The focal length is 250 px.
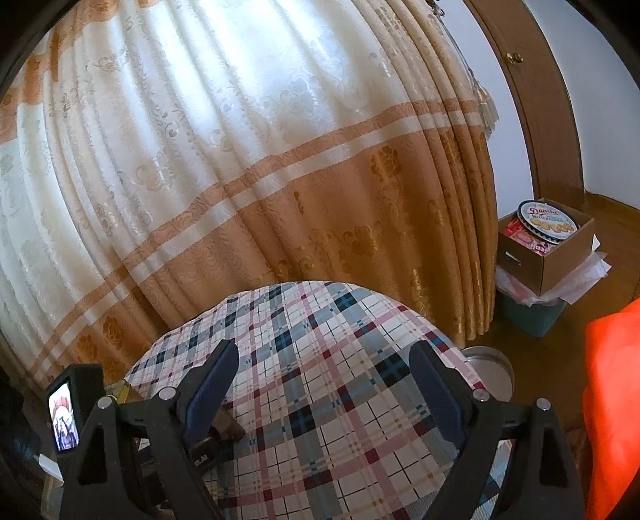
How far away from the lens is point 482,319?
26.00 inches

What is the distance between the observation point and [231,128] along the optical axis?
36.2 centimetres

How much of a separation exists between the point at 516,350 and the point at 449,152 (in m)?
0.631

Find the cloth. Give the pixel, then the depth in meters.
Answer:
(340, 360), 0.205 meters

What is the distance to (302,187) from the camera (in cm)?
49.3

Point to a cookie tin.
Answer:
[546,240]

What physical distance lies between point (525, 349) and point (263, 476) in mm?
820

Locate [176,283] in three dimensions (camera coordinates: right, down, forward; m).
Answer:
(-0.295, 0.015, 0.432)

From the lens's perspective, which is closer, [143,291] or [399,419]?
[399,419]

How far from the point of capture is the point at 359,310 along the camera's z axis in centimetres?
24.6

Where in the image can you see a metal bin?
(490,363)

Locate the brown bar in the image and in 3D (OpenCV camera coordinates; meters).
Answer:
(227, 425), at (-0.082, 0.130, 0.172)

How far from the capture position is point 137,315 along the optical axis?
1.425 feet

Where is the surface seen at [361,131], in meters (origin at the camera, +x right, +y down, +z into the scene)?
(0.087, -0.328, 0.487)

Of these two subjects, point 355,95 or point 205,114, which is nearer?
point 205,114

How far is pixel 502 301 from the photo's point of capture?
64.7 centimetres

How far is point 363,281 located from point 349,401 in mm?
457

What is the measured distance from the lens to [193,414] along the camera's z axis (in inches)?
2.56

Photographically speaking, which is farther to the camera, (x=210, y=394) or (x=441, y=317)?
(x=441, y=317)

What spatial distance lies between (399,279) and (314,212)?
0.953 ft

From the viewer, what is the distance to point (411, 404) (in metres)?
0.139
